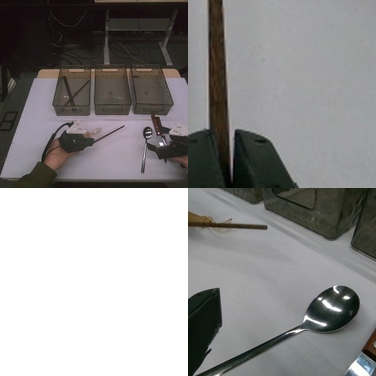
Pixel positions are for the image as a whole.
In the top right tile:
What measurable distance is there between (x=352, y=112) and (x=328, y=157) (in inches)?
1.15

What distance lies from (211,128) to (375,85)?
0.12 meters

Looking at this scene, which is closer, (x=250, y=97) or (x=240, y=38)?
(x=250, y=97)

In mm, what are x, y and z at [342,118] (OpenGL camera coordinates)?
(26, -11, -182)

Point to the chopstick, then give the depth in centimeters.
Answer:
(216, 61), 11.9 centimeters

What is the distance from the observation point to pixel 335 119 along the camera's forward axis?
18.0 cm

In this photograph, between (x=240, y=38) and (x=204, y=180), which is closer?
(x=204, y=180)

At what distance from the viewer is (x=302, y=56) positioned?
0.20 m

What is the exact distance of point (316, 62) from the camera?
0.20 meters

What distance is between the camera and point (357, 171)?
0.548ft

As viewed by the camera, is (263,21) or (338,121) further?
(263,21)

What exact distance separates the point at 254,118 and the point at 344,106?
45 millimetres

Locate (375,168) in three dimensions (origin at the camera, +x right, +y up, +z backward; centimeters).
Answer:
(3.9, -3.2, -17.1)

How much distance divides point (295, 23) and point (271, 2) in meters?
0.02

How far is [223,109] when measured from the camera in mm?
106

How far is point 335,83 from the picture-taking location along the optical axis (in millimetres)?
194

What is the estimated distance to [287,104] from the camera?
0.580 ft

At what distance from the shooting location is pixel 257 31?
200 mm
